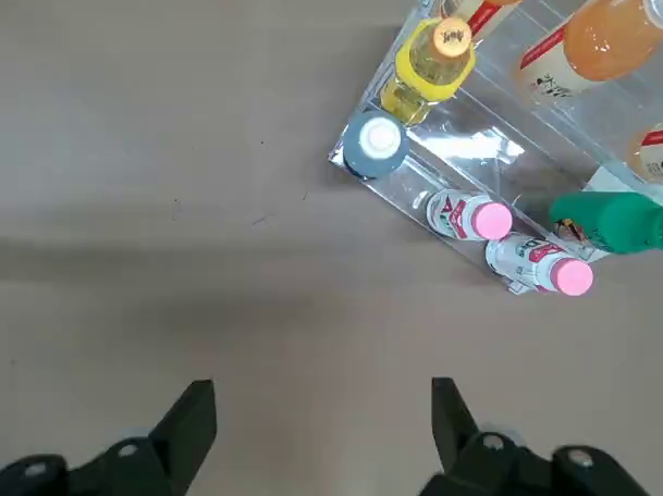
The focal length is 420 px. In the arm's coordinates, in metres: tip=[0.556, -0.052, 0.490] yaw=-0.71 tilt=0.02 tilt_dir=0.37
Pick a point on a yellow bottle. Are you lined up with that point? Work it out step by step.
Yellow bottle: pixel (433, 62)
Going straight down, the gripper lands at: (342, 242)
Gap right in the image ≈ 0.077 m
Gap up in the image ≈ 0.173 m
Image right, in the arm's axes = (cos(yaw), sin(yaw)) = (cos(-0.71), sin(-0.71)) = (0.758, -0.652)
Image up, in the arm's axes = (-sin(yaw), cos(yaw)) = (0.652, 0.758)
Move = gap right × image right + gap up × image up = 0.077 × (0.758, -0.652) + 0.173 × (0.652, 0.758) = (0.171, 0.081) m
Target = tip + move = (0.556, -0.052) + (0.171, 0.081) = (0.727, 0.029) m
Distance to move = √(0.171² + 0.081²) = 0.189 m
Lined up (within 0.02 m)? 0.189 ≥ 0.02, so no
